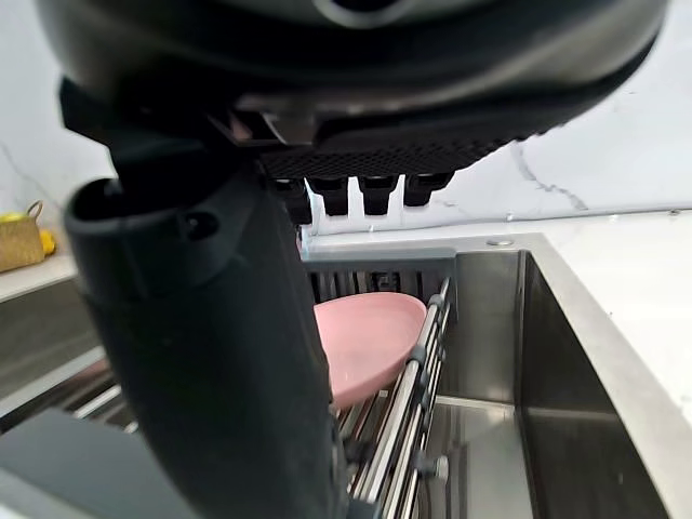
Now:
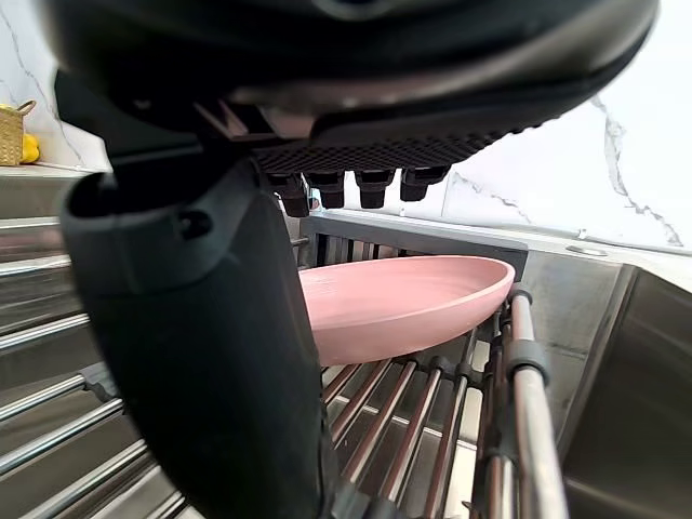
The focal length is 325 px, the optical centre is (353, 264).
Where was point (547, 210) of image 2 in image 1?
[480, 204]
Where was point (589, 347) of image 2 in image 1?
[511, 311]
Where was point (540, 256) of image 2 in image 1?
[465, 257]
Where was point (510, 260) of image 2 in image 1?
[445, 266]
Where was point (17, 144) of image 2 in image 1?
[38, 243]
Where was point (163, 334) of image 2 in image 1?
on the gripper
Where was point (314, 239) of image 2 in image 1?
[307, 277]
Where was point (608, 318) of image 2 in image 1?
[517, 289]
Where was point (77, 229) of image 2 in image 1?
on the gripper
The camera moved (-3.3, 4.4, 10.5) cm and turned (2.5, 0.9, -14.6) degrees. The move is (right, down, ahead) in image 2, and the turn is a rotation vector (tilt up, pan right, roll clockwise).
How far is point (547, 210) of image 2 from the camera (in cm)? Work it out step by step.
Match in image 1: (480, 204)
Lens distortion: small
Corrected for the turn = (480, 204) rotated by (-2.5, -0.9, 14.6) degrees = (483, 252)
Disparity in x = 483 - 547 = -64 px
Pixels from centre = 483 - 353 = 130 px
Depth = (focal length * move right - pixels from centre * move ahead) / disparity = (325 * (-3.3) - 130 * 10.5) / (-64) = (-1072.5 - 1365) / (-64) = -2437.5 / (-64) = 38.1 cm
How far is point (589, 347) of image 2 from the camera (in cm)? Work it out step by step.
Match in image 1: (511, 311)
Lens distortion: small
Corrected for the turn = (511, 311) rotated by (-2.5, -0.9, 14.6) degrees = (488, 363)
Disparity in x = 488 - 589 = -101 px
Pixels from centre = 488 - 353 = 135 px
Depth = (focal length * move right - pixels from centre * move ahead) / disparity = (325 * (-3.3) - 135 * 10.5) / (-101) = (-1072.5 - 1417.5) / (-101) = -2490 / (-101) = 24.7 cm
